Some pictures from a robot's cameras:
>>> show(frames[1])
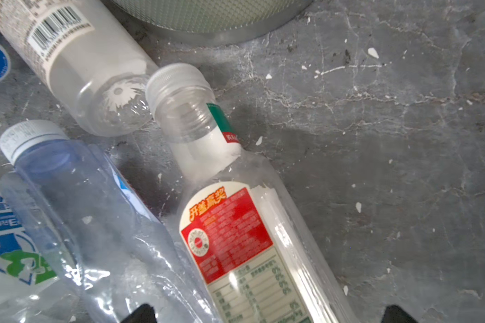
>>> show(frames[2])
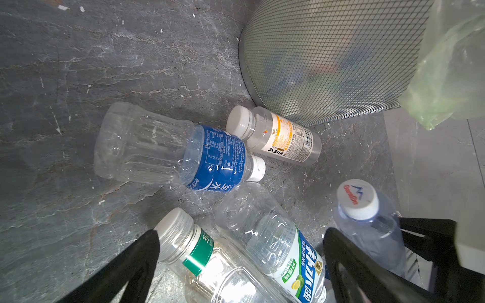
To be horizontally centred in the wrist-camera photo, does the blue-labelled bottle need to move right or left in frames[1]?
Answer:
right
